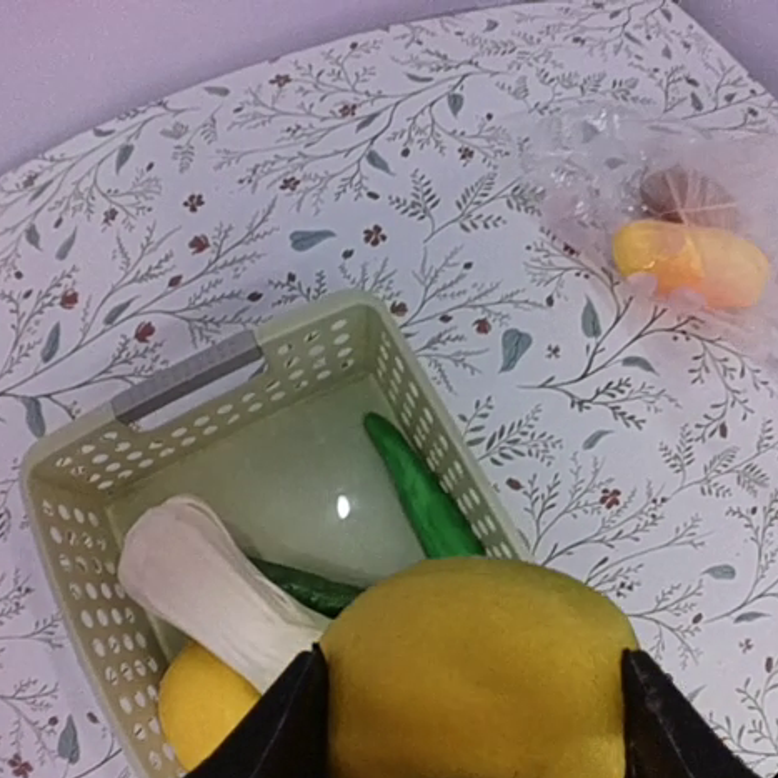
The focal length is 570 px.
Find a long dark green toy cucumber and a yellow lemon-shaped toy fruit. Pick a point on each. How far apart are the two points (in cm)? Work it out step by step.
Long dark green toy cucumber: at (435, 517), depth ≈ 28.9 cm
Yellow lemon-shaped toy fruit: at (477, 683), depth ≈ 8.3 cm
Offset in the image plane ≈ 2.6 cm
Depth offset = 28.9 − 8.3 = 20.6 cm
Straight-line distance = √(offset in the image plane² + depth offset²) = √(2.6² + 20.6²) = 20.8 cm
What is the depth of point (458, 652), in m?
0.086
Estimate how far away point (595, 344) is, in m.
0.379
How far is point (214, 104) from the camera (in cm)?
40.7
